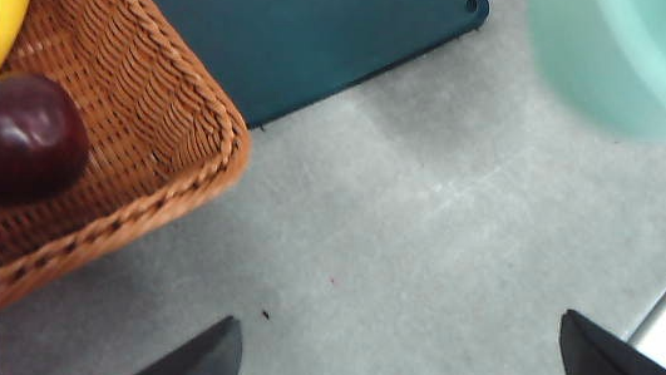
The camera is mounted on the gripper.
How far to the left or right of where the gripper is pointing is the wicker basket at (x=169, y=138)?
13.1 cm to the left.
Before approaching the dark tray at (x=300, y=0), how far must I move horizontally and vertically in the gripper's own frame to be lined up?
7.8 cm to the left and 5.6 cm up.
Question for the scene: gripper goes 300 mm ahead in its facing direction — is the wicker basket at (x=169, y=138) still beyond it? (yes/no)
No.
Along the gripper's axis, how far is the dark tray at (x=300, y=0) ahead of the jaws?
34.5 cm.
